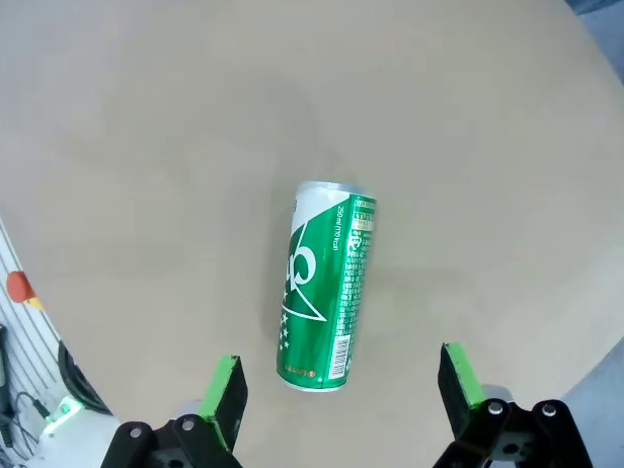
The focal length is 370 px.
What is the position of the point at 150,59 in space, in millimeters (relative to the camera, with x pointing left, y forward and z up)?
(142, 274, 154)

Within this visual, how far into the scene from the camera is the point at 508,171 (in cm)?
25.7

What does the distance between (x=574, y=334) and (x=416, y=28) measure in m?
0.295

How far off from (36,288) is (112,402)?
136mm

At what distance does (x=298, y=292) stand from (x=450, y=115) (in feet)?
0.576

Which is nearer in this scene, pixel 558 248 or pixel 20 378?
pixel 558 248

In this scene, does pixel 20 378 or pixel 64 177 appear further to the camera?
pixel 20 378

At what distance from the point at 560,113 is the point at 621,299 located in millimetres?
181

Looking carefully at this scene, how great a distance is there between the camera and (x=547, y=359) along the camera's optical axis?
0.842ft

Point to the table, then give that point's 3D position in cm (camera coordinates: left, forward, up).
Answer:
(142,143), at (14.2, 27.7, 7.6)

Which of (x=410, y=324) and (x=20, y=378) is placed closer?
(x=410, y=324)

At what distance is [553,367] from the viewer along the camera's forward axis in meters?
0.256

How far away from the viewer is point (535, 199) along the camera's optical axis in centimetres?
25.5

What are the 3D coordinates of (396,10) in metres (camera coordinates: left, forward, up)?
(-0.070, 0.259, 0.186)

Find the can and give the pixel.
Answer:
(327,285)

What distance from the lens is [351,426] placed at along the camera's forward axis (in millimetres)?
271

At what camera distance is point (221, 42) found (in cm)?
27.0

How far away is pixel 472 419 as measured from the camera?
3.83 inches

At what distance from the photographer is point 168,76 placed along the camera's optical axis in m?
0.274
